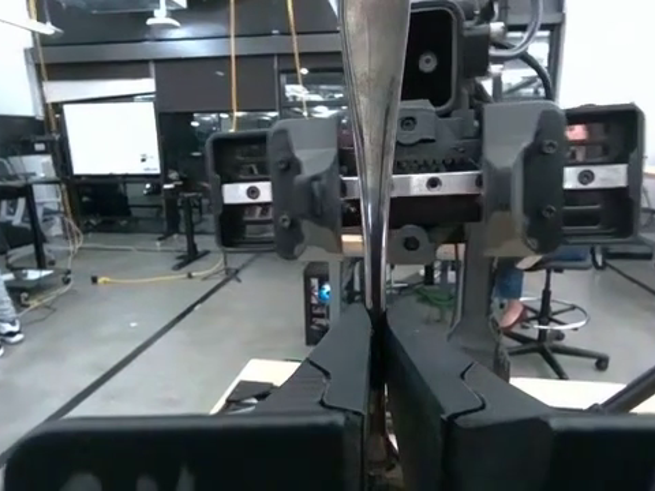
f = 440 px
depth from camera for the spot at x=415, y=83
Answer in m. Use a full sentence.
The spot at x=415, y=83 is at a depth of 0.202 m.
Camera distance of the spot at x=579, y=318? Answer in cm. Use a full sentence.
The camera sees the spot at x=579, y=318 at a depth of 258.9 cm.
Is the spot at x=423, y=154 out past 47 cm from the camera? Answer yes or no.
No
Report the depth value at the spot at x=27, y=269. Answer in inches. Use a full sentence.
The spot at x=27, y=269 is at a depth of 147.9 in.
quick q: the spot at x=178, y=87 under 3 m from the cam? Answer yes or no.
No
